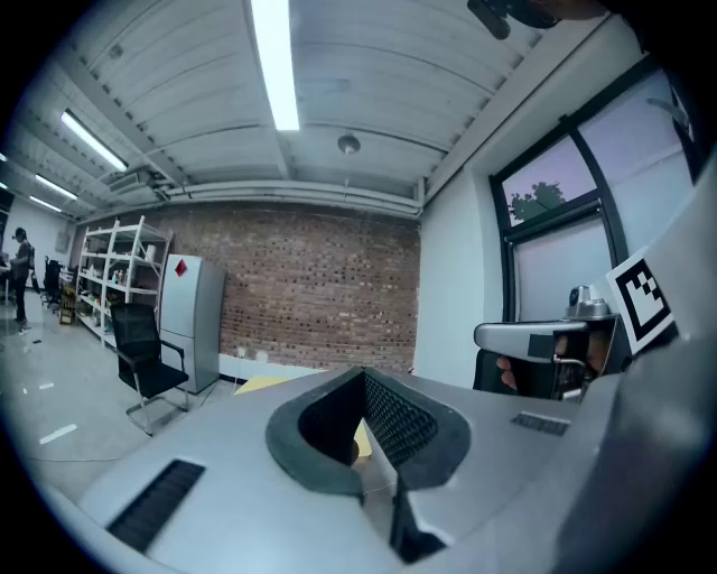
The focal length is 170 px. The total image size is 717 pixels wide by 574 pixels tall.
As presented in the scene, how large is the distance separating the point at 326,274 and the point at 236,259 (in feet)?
4.016

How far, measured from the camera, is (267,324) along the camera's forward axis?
75.62 inches

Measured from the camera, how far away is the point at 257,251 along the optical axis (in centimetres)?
198.2

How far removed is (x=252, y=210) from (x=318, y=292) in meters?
1.503

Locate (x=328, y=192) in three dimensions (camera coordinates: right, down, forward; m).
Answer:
(-0.389, -1.127, 1.892)

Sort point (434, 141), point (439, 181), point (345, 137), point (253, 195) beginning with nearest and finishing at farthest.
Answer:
point (345, 137) → point (434, 141) → point (439, 181) → point (253, 195)

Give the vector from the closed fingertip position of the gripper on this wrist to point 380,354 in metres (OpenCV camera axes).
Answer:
(0.246, 0.861, 1.993)

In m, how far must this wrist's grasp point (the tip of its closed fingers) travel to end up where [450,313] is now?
1.699

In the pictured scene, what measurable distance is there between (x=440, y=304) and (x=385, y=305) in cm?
70.3

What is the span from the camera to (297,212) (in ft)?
6.952

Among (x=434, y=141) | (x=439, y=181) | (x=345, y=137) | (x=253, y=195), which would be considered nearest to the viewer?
(x=345, y=137)

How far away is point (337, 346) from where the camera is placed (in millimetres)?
2034

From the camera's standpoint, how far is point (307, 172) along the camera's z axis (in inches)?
77.29

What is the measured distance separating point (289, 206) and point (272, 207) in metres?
0.240

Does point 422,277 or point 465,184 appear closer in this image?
point 465,184

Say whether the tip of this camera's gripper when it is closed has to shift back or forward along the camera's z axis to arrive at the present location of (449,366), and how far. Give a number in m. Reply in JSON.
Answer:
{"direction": "forward", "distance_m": 1.324}

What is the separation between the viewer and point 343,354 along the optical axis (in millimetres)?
2033

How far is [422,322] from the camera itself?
2079mm

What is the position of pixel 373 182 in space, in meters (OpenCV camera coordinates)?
(0.176, -1.419, 2.126)

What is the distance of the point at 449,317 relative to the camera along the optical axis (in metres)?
1.557

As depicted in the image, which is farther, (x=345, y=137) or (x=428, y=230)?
(x=428, y=230)

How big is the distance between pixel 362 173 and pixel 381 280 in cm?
143.8

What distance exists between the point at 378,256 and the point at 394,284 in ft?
1.434

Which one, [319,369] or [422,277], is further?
[422,277]

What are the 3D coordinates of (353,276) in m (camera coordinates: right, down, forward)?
(-0.094, -0.108, 2.154)

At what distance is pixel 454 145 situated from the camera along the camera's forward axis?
1322 millimetres

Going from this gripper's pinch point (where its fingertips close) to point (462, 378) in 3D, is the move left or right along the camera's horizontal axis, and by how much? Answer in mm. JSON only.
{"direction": "right", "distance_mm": 872}
